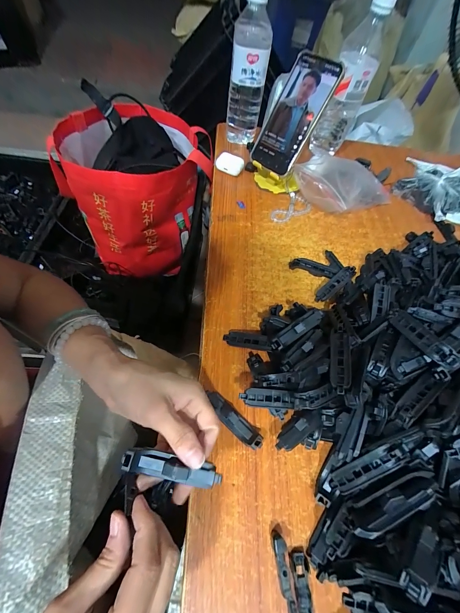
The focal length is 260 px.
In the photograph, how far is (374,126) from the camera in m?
0.949

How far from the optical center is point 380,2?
386 mm

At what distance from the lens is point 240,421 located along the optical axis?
263 mm

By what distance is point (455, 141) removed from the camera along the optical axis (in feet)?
3.549

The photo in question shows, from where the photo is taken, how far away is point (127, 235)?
22.79 inches

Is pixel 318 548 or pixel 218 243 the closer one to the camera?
pixel 318 548

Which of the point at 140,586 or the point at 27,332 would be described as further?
the point at 27,332

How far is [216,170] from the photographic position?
479 mm

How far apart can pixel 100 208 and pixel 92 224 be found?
9.5 centimetres

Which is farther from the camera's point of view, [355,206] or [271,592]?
[355,206]

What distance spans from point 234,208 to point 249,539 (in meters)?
0.430

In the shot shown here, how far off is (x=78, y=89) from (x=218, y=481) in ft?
8.667

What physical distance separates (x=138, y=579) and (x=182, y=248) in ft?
2.160

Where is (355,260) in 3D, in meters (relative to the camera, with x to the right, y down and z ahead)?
(0.205, -0.076, 0.415)

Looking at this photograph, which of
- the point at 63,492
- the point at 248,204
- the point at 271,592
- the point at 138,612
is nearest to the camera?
the point at 138,612

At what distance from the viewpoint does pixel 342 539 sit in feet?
0.695

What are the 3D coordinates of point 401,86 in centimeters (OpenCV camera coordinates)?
(74.1, -95.1, 110.4)

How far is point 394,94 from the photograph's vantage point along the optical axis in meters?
1.117

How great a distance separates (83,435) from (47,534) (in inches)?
4.25

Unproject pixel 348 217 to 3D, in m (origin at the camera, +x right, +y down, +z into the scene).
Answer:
(0.216, -0.163, 0.465)

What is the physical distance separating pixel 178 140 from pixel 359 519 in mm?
769

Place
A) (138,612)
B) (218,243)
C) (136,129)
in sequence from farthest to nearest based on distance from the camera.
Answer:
(136,129), (218,243), (138,612)

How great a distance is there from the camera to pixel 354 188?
0.457 metres
